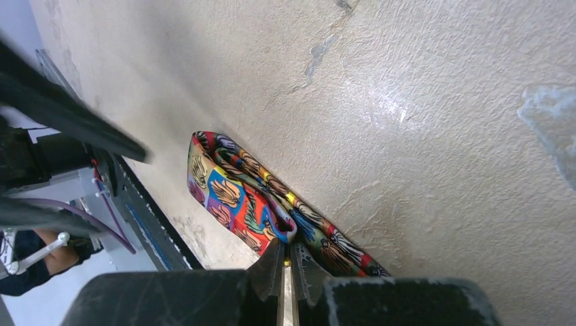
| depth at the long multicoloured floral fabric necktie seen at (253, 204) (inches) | 5.8 |
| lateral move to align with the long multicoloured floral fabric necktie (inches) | left by 0.7 |
